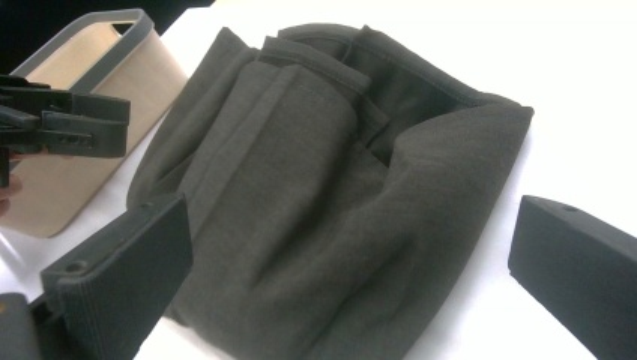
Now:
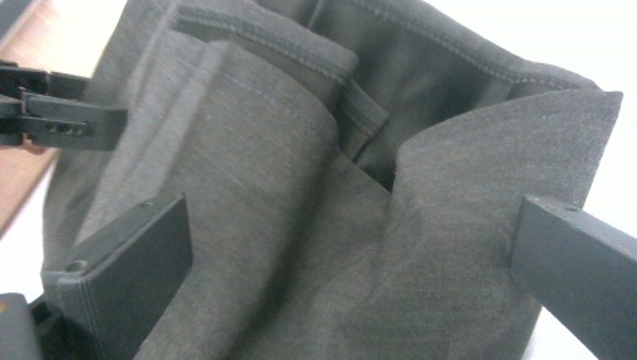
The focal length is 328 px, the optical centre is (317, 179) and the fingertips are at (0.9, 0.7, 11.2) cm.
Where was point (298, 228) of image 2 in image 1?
[332, 174]
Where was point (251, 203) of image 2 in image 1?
[307, 152]
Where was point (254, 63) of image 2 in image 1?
[312, 77]
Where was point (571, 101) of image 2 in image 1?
[501, 110]
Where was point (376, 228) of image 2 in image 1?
[379, 186]
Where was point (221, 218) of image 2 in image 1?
[289, 158]
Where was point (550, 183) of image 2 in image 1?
[484, 150]
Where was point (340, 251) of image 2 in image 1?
[356, 198]
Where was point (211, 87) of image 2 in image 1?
[287, 89]
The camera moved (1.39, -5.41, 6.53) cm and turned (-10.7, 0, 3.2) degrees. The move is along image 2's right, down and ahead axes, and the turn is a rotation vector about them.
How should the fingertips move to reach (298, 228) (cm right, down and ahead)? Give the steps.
Match in image 1: (332, 174)
Lens distortion: small
With the camera's turn undone = (332, 174) rotated by (10.7, 0, -3.2) degrees = (330, 111)
Disparity in y = 111 − 228 = -117 px
Pixels from centre = 111 − 179 = -68 px
Depth = (focal length × move down − pixels from centre × move ahead) / disparity = (328 × (-5.41) − (-68) × 6.53) / (-117) = (-1774.48 − (-444.04)) / (-117) = -1330.44 / (-117) = 11.4 cm
Right of the camera = (x − centre x) × depth / focal length = (298 − 317) × 11.4 / 328 = -0.7 cm
Down from the camera = (y − centre y) × depth / focal length = (228 − 179) × 11.4 / 328 = 1.7 cm
Offset = (right, down, depth) − fingertips = (-0.7, 1.7, 11.4) − (0.9, 0.7, 11.2) = (-1.6, 1.0, 0.2) cm
If I closed now, would that point be between the fingertips? maybe
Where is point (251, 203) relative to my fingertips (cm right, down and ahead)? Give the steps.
Match in image 1: (307, 152)
Lens distortion: small
With the camera's turn undone = (307, 152) rotated by (10.7, 0, -3.2) degrees = (303, 89)
Disparity in y = 89 − 203 = -114 px
Pixels from centre = 89 − 179 = -90 px
Depth = (focal length × move down − pixels from centre × move ahead) / disparity = (328 × (-5.41) − (-90) × 6.53) / (-114) = (-1774.48 − (-587.7)) / (-114) = -1186.78 / (-114) = 10.4 cm
Right of the camera = (x − centre x) × depth / focal length = (251 − 317) × 10.4 / 328 = -2.1 cm
Down from the camera = (y − centre y) × depth / focal length = (203 − 179) × 10.4 / 328 = 0.8 cm
Offset = (right, down, depth) − fingertips = (-2.1, 0.8, 10.4) − (0.9, 0.7, 11.2) = (-3.0, 0.1, -0.8) cm
If I closed now, would that point be between the fingertips? maybe
